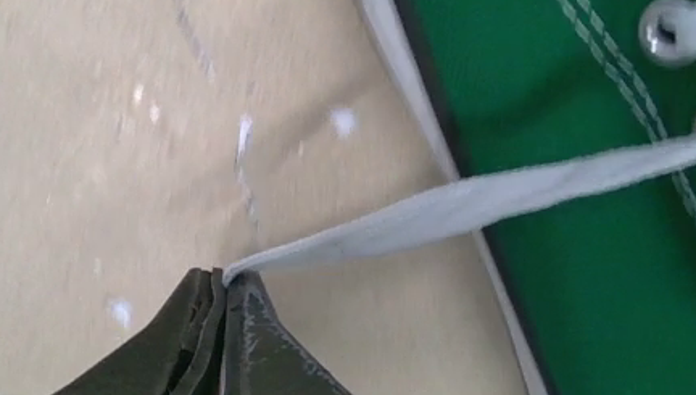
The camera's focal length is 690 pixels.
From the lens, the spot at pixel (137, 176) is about fifteen centimetres away.
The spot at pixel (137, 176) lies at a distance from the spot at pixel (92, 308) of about four centimetres.
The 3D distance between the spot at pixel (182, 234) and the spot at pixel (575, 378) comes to nine centimetres.
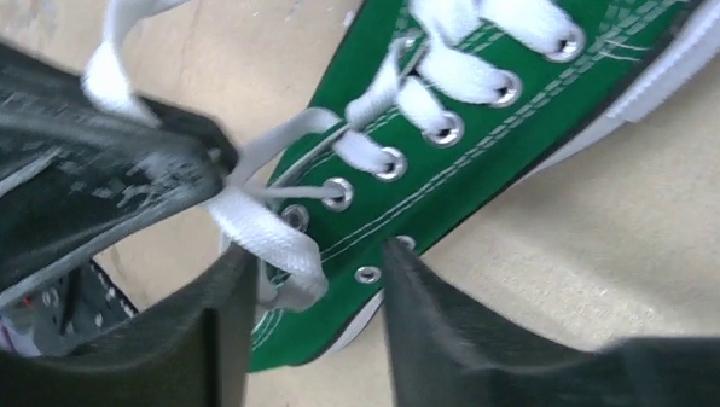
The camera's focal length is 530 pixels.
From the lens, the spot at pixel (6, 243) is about twelve centimetres away.
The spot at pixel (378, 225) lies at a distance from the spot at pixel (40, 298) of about thirty-eight centimetres.
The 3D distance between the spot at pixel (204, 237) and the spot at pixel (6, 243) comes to seventeen centimetres.
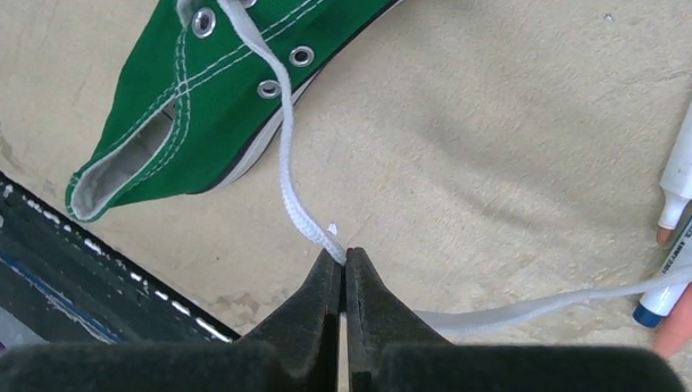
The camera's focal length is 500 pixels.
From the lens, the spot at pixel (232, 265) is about twenty-seven centimetres away.
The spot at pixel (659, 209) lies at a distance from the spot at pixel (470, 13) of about ten centimetres.
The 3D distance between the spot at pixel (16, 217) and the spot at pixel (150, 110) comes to twenty-one centimetres.
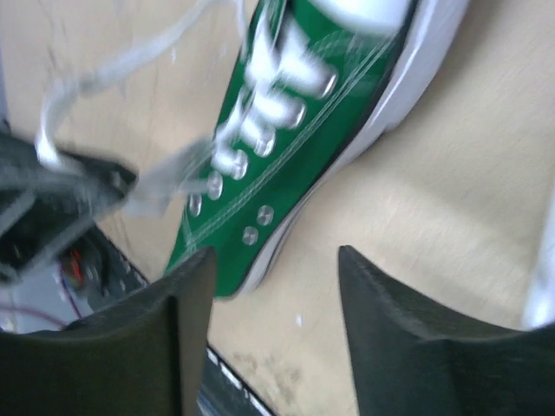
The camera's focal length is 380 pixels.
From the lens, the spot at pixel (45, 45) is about forty-two centimetres away.
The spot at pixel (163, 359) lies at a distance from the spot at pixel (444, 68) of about fifteen centimetres.
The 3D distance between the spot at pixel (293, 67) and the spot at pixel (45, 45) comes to forty centimetres.
